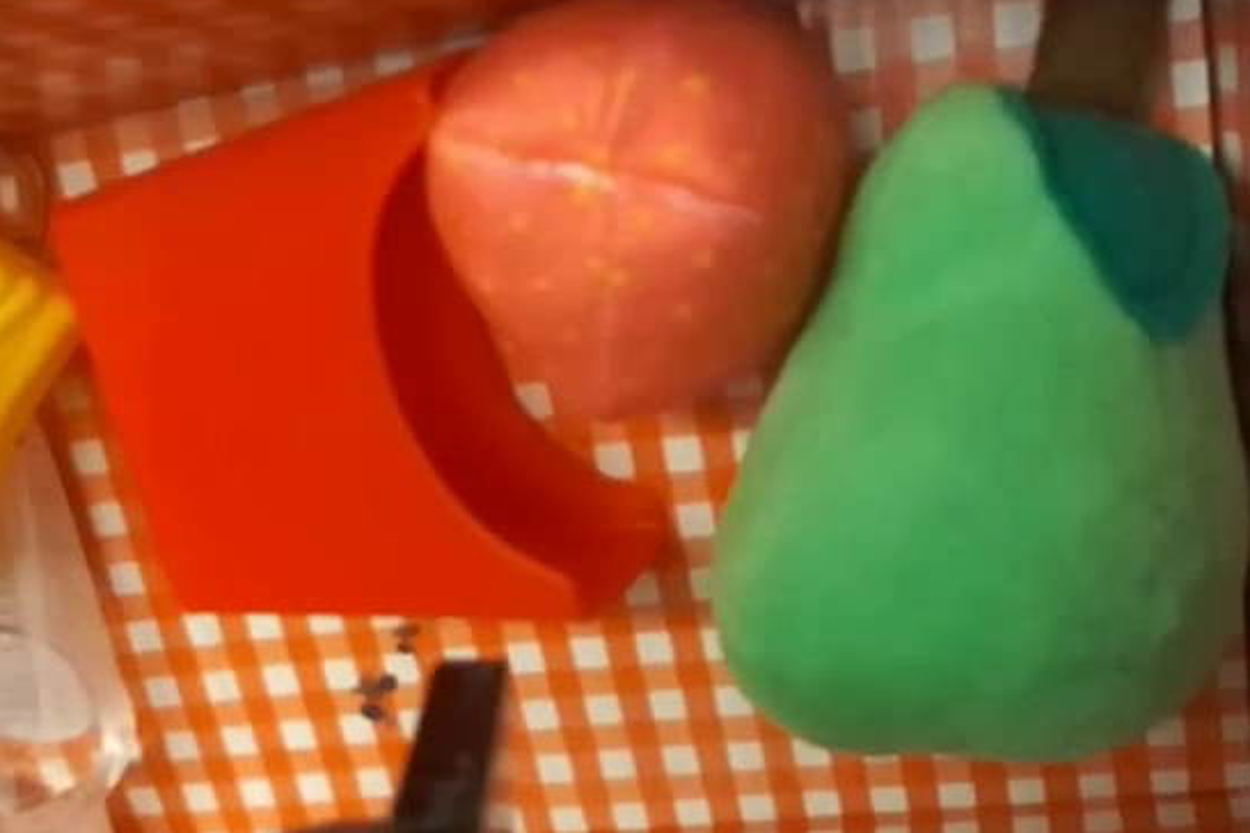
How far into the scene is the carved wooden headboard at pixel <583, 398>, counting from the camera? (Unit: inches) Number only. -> Not in this picture.
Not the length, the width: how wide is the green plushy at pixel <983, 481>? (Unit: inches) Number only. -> 2.0
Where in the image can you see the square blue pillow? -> Not in the image.
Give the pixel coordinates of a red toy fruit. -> <637, 197>
